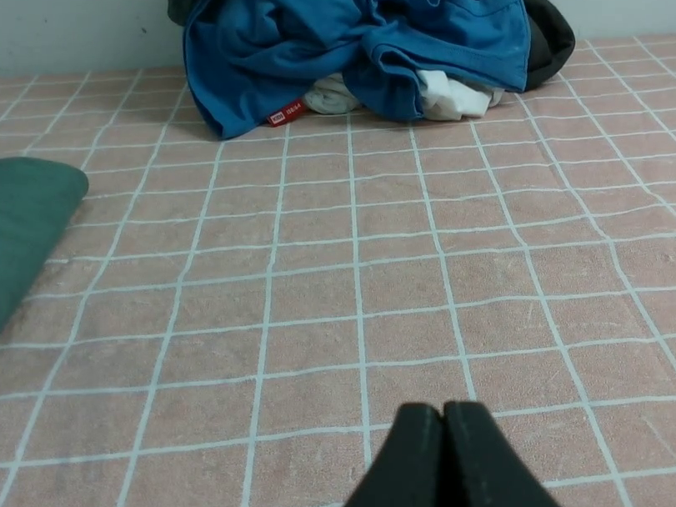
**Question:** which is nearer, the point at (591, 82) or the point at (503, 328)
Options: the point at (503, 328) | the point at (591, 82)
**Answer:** the point at (503, 328)

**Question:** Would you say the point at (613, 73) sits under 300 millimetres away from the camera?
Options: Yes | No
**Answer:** No

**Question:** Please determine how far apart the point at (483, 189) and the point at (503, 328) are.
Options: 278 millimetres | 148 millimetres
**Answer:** 148 millimetres

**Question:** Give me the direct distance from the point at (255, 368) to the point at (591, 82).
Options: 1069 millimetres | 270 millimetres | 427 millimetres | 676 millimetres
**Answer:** 427 millimetres

